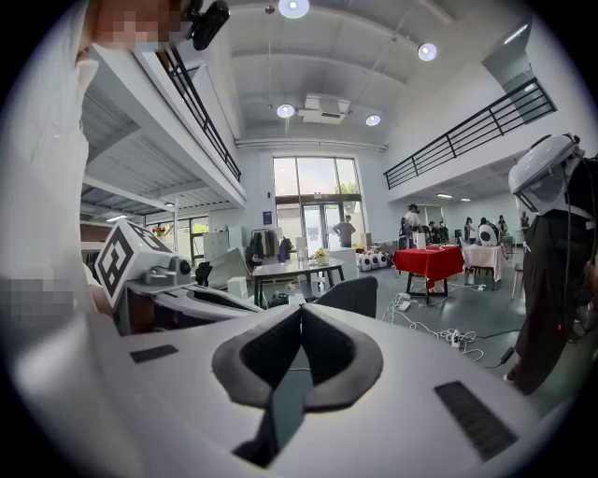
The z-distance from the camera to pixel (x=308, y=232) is 5.3 metres.
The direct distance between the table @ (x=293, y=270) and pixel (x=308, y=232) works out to 3.7 metres.
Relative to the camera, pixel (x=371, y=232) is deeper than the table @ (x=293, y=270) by 3.6 metres.
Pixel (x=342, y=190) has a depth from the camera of 5.5 metres.
